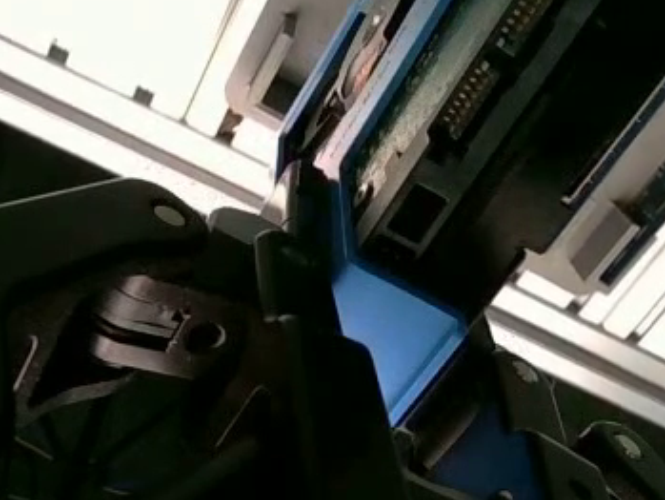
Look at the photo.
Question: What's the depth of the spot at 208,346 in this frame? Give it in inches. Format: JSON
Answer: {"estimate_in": 4.3}

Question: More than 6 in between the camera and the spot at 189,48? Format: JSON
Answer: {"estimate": true}

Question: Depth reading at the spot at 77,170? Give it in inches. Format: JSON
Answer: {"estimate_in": 49.0}

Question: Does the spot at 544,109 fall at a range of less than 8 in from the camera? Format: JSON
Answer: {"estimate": true}

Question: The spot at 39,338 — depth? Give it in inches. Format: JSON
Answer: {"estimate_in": 3.6}

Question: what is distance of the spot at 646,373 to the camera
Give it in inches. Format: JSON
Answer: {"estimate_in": 16.4}

